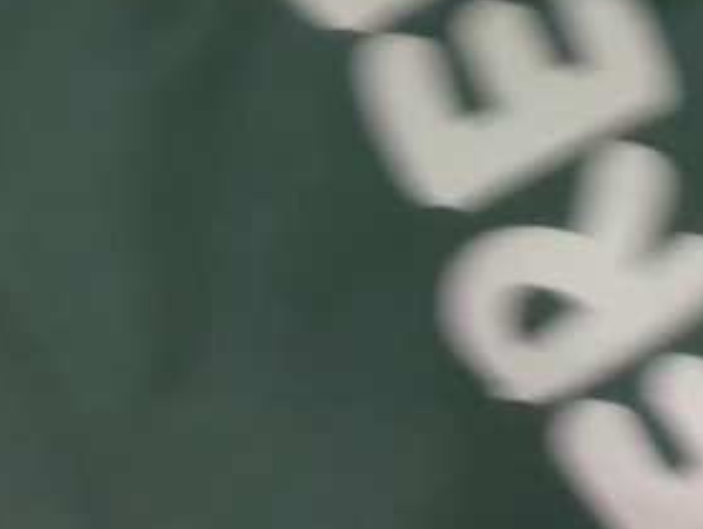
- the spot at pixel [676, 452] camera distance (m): 0.283
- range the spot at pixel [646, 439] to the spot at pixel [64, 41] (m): 0.130
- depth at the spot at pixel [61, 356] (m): 0.276
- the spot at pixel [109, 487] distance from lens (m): 0.274
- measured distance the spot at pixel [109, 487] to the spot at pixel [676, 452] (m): 0.102
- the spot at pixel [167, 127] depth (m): 0.284
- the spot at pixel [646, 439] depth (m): 0.283
